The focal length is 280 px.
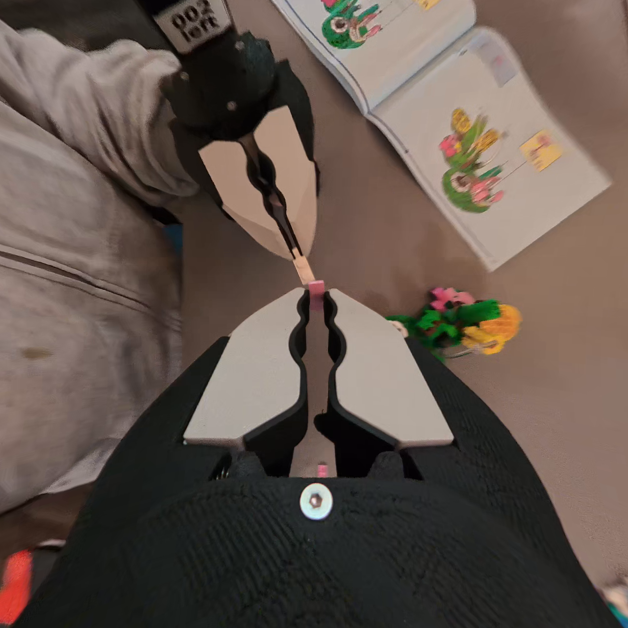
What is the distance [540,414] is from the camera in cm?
25.3

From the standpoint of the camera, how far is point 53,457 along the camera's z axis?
212 mm

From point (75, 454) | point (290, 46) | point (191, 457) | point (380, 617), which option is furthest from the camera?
point (290, 46)

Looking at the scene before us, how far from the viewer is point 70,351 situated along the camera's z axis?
0.215m

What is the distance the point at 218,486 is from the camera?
2.08 inches

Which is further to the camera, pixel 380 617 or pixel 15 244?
pixel 15 244

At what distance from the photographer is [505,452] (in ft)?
0.201

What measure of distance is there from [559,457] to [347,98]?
1.297 feet

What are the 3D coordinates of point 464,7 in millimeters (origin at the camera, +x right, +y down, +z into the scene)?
(134, -274, 239)

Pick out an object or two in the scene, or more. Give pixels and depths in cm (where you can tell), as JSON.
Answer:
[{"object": "pink brick", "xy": [316, 293]}, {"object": "flower model", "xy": [460, 324], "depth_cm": 24.0}, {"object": "grey sleeve", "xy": [107, 104], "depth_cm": 24.3}, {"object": "instruction booklet", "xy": [453, 97], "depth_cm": 24.8}, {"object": "table", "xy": [381, 229], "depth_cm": 26.9}]

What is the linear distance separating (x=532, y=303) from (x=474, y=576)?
28.0 cm

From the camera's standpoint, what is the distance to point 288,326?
3.95 inches

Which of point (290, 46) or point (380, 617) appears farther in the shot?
point (290, 46)

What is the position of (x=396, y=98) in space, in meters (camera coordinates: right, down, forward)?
(0.079, -0.207, 0.260)

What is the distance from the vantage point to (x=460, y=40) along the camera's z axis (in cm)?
25.1

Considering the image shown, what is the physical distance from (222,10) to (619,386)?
412mm

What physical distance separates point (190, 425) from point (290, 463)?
253 mm

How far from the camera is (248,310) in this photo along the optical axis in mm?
291
